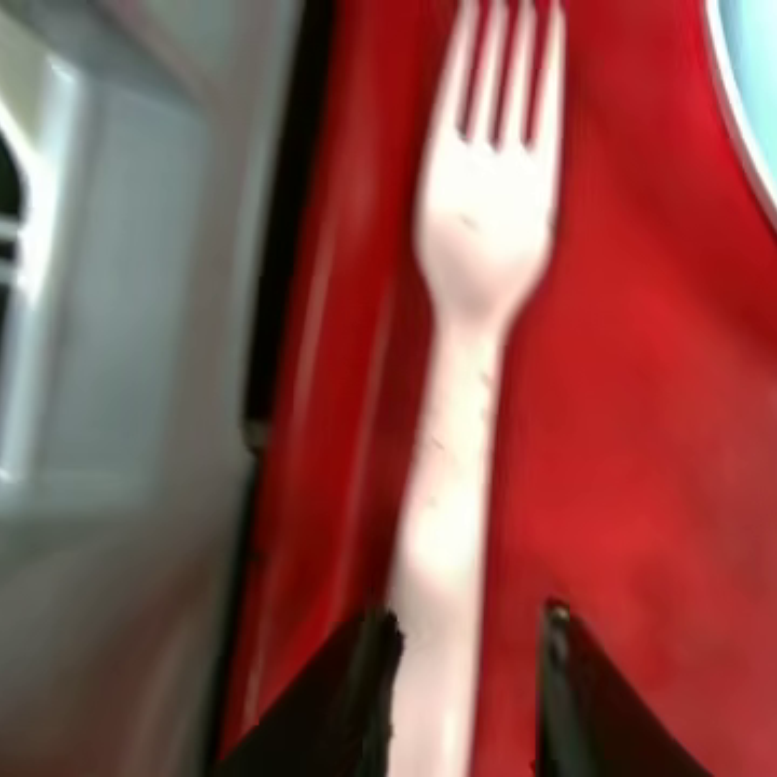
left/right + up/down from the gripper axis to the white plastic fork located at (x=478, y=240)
Right 0.1 in / up 1.5 in.
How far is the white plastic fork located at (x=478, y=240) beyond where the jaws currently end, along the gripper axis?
Approx. 2.5 in.
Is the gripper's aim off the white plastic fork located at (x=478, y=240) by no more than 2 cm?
no
